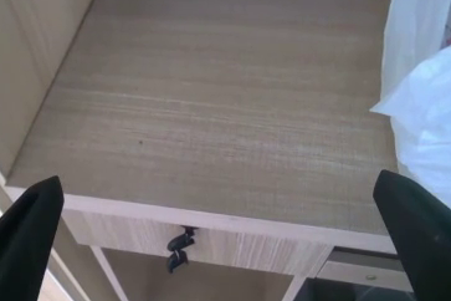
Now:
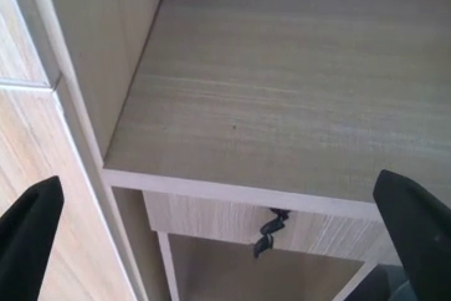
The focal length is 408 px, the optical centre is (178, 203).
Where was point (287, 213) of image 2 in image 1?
[193, 230]
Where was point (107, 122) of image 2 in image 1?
[10, 139]
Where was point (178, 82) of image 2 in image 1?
[92, 96]
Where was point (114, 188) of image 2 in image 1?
hidden
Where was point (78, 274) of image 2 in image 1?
hidden
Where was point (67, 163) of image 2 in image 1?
out of view
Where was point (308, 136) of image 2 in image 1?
[215, 150]
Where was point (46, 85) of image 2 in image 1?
out of view
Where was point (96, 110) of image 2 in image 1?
out of view
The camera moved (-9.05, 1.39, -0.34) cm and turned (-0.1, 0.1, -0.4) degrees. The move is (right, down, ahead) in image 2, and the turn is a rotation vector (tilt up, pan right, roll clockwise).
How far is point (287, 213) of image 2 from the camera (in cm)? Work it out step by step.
Match in image 1: (193, 230)
Lens distortion: small
With the camera's turn undone = (193, 230) rotated by (0.1, -0.1, 0.4) degrees = (192, 229)
Disparity in x = 192 - 287 = -95 px
Pixels from centre = 192 - 178 = 14 px
Depth = (focal length * move right - pixels from centre * move ahead) / disparity = (408 * (-9.05) - 14 * (-0.34)) / (-95) = (-3692.4 - (-4.76)) / (-95) = -3687.64 / (-95) = 38.8 cm
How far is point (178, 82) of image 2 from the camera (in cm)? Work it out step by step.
Match in image 1: (92, 96)
Lens distortion: small
With the camera's turn undone = (92, 96) rotated by (0.1, -0.1, 0.4) degrees = (92, 95)
Disparity in x = 92 - 178 = -86 px
Pixels from centre = 92 - 178 = -86 px
Depth = (focal length * move right - pixels from centre * move ahead) / disparity = (408 * (-9.05) - (-86) * (-0.34)) / (-86) = (-3692.4 - 29.24) / (-86) = -3721.64 / (-86) = 43.3 cm
